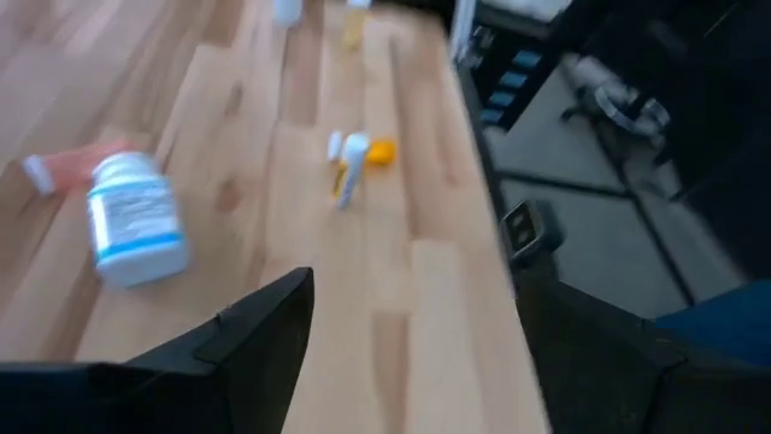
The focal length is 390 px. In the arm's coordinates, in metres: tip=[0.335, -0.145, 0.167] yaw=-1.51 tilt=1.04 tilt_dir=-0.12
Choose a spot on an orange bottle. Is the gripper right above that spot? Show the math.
Orange bottle: at (60, 170)
Going straight down, the gripper lands at: (322, 418)
Error right in the image ≈ -0.205 m
Error up in the image ≈ 0.145 m
Image right, in the arm's axes = (cos(yaw), sin(yaw)) = (cos(-1.51), sin(-1.51)) = (0.061, -0.998)
Image up, in the arm's axes = (-sin(yaw), cos(yaw)) = (0.998, 0.061)
Move = error right × image right + error up × image up = -0.205 × (0.061, -0.998) + 0.145 × (0.998, 0.061) = (0.132, 0.213) m
New position = tip + move = (0.335, -0.145) + (0.132, 0.213) = (0.467, 0.068) m
Distance to move = √(0.132² + 0.213²) = 0.251 m
Lined up (within 0.02 m)? 0.251 ≥ 0.02, so no
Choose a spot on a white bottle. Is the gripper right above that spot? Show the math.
White bottle: at (137, 236)
Going straight down, the gripper lands at: (322, 418)
Error right in the image ≈ -0.129 m
Error up in the image ≈ 0.086 m
Image right, in the arm's axes = (cos(yaw), sin(yaw)) = (cos(-1.51), sin(-1.51)) = (0.061, -0.998)
Image up, in the arm's axes = (-sin(yaw), cos(yaw)) = (0.998, 0.061)
Move = error right × image right + error up × image up = -0.129 × (0.061, -0.998) + 0.086 × (0.998, 0.061) = (0.078, 0.134) m
New position = tip + move = (0.335, -0.145) + (0.078, 0.134) = (0.413, -0.011) m
Distance to move = √(0.078² + 0.134²) = 0.155 m
Lined up (within 0.02 m)? 0.155 ≥ 0.02, so no
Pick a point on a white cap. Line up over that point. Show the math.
White cap: at (36, 169)
Going straight down, the gripper lands at: (322, 418)
Error right in the image ≈ -0.215 m
Error up in the image ≈ 0.138 m
Image right, in the arm's axes = (cos(yaw), sin(yaw)) = (cos(-1.51), sin(-1.51)) = (0.061, -0.998)
Image up, in the arm's axes = (-sin(yaw), cos(yaw)) = (0.998, 0.061)
Move = error right × image right + error up × image up = -0.215 × (0.061, -0.998) + 0.138 × (0.998, 0.061) = (0.125, 0.223) m
New position = tip + move = (0.335, -0.145) + (0.125, 0.223) = (0.460, 0.078) m
Distance to move = √(0.125² + 0.223²) = 0.256 m
Lined up before the move (within 0.02 m)? 0.256 ≥ 0.02, so no
